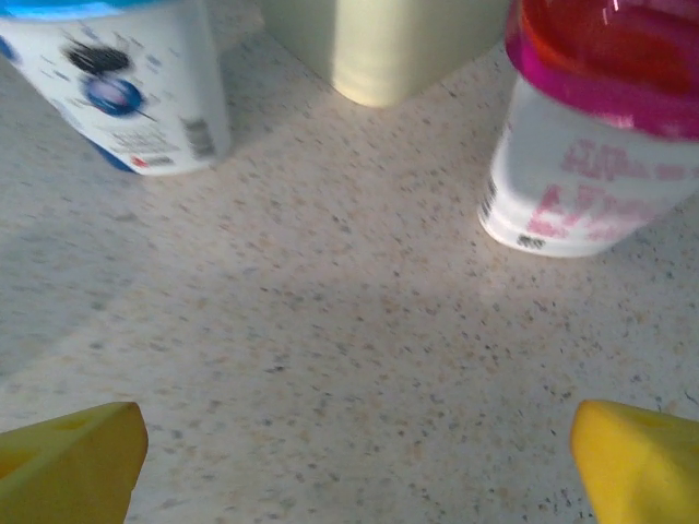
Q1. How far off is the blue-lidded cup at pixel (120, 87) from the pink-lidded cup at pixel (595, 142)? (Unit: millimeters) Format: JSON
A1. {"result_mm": 160}

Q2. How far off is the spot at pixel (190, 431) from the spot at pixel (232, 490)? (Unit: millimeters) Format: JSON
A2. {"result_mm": 26}

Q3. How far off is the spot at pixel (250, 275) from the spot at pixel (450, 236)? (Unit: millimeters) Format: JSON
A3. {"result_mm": 91}

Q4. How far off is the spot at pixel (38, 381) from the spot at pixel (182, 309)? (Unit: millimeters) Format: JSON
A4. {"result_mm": 59}

